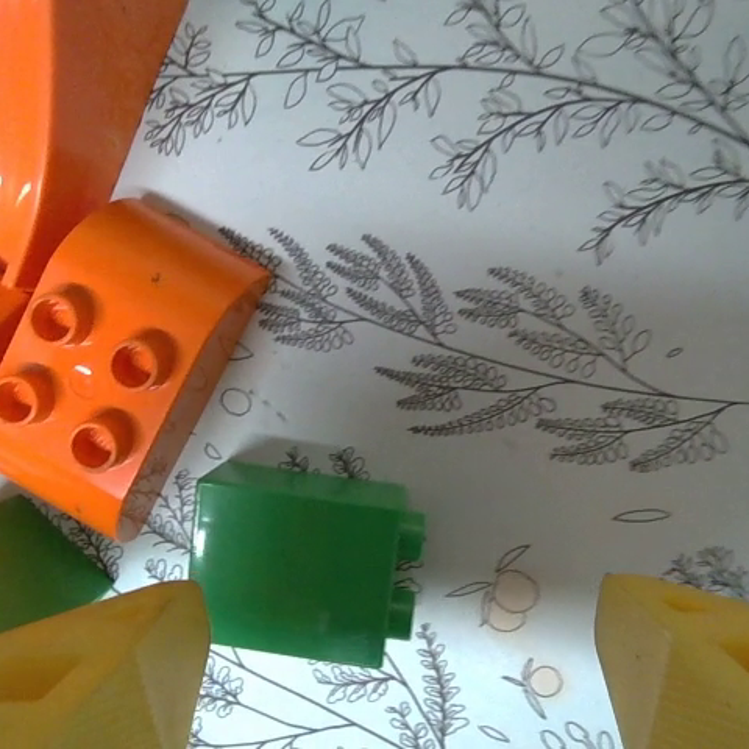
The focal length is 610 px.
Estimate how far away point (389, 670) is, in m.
0.128
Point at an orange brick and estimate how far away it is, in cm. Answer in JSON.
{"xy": [138, 312], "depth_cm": 10.6}
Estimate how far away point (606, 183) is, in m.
0.116
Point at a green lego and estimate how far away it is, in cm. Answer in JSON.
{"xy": [298, 553], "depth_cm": 11.1}
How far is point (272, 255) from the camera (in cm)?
12.2
